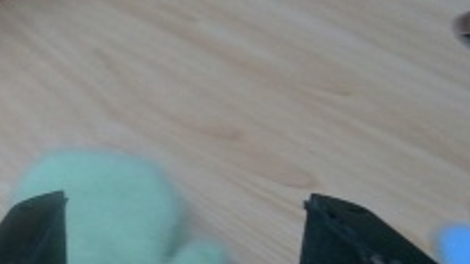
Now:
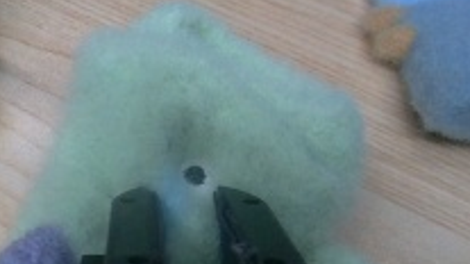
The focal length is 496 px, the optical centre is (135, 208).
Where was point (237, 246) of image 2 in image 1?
on the gripper
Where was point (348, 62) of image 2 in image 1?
out of view
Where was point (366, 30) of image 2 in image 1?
out of view
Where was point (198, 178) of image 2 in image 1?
out of view
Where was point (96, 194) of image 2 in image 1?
out of view
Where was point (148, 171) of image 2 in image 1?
out of view
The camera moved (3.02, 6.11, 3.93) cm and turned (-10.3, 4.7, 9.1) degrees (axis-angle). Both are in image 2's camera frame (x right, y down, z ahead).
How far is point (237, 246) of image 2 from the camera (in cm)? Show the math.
Match in image 1: it moves with the camera, so can't triangulate
Depth ≈ 7.4 cm
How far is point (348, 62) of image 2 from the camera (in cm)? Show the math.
Match in image 1: out of view, so can't triangulate
Depth ≈ 14.1 cm
